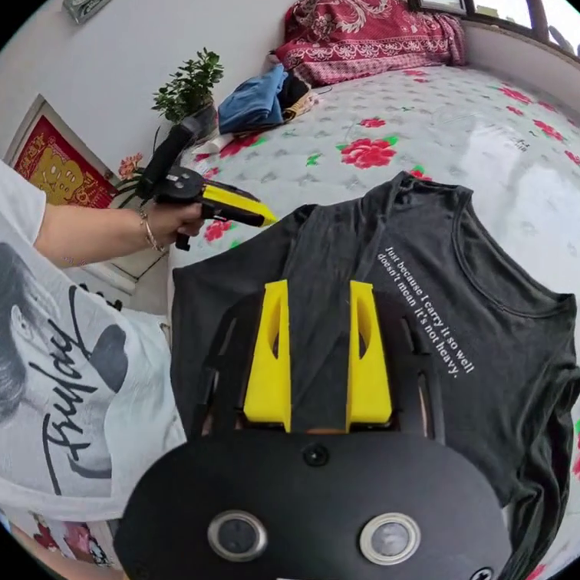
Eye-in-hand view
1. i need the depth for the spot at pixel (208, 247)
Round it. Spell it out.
forty-two centimetres
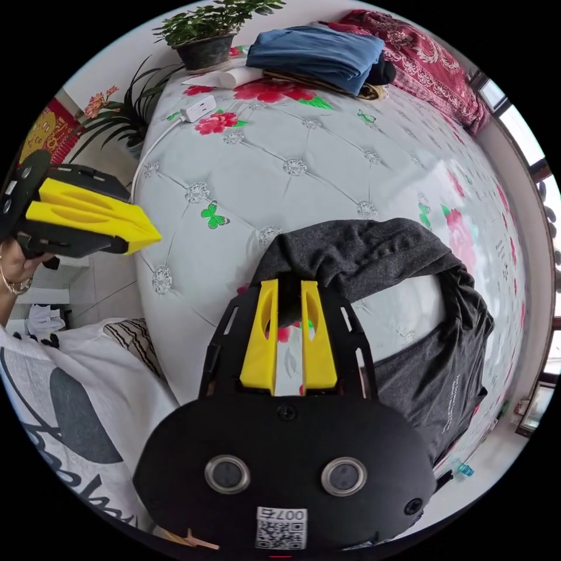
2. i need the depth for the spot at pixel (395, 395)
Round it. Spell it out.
fifteen centimetres
